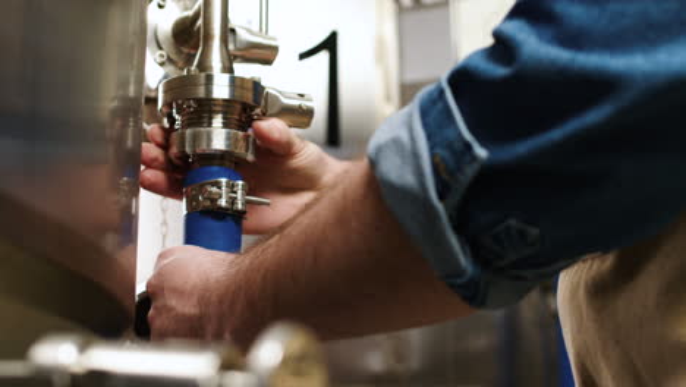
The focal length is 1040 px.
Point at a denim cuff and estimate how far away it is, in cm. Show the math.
Location: (424, 176)
Opposite edges: (415, 100), (468, 302)
Apparent span = sqrt((468 - 415)^2 + (302 - 100)^2) = 209 px
Actual span: about 14.0 cm
Depth = focal length * actual span / apparent span = 1040 * 14.0 / 209 = 69.7 cm
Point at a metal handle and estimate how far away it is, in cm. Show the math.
Location: (288, 107)
Opposite edges: (263, 98), (312, 116)
Apparent span = sqrt((312 - 263)^2 + (116 - 98)^2) = 52 px
Actual span: about 5.1 cm
Depth = focal length * actual span / apparent span = 1040 * 5.1 / 52 = 102.0 cm
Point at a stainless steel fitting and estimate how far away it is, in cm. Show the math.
Location: (220, 197)
Opposite edges: (183, 195), (268, 200)
Apparent span = sqrt((268 - 183)^2 + (200 - 195)^2) = 85 px
Actual span: about 7.5 cm
Depth = focal length * actual span / apparent span = 1040 * 7.5 / 85 = 91.8 cm
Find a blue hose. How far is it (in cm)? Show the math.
Location: (213, 220)
Opposite edges: (208, 166), (216, 249)
Apparent span = sqrt((216 - 208)^2 + (249 - 166)^2) = 83 px
Actual span: about 7.5 cm
Depth = focal length * actual span / apparent span = 1040 * 7.5 / 83 = 94.0 cm
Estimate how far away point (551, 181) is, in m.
0.681
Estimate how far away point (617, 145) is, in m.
0.668
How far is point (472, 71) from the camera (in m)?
0.686
